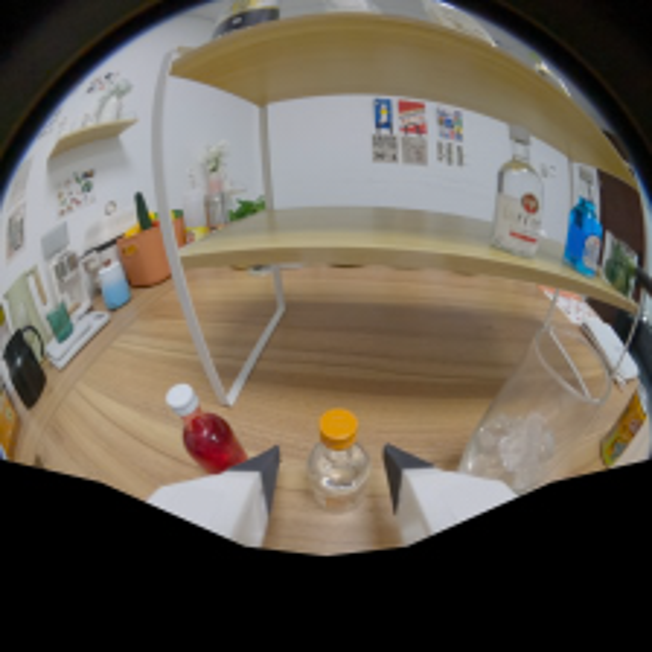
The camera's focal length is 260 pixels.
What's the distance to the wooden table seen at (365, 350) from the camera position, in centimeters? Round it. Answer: 31
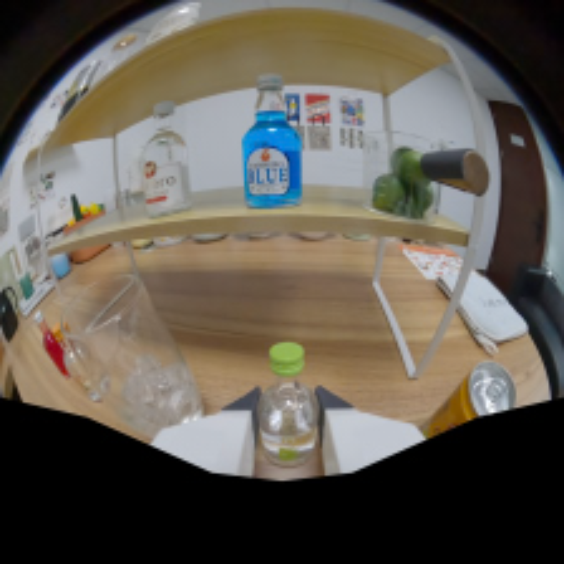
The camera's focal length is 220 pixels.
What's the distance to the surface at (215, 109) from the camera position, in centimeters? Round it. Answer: 145
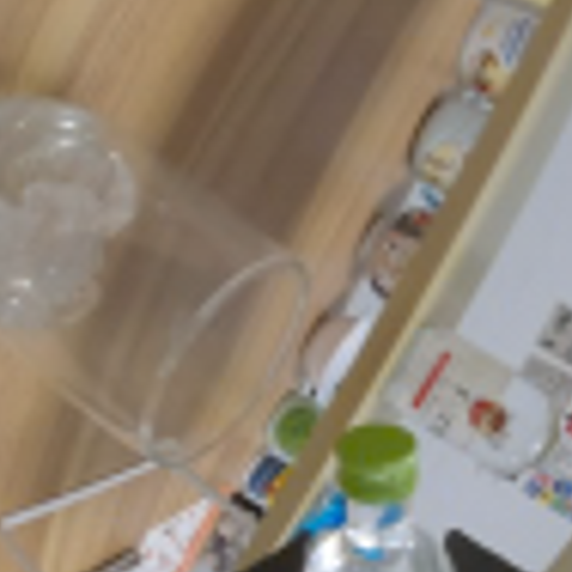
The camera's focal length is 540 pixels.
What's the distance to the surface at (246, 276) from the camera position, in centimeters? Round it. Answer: 11
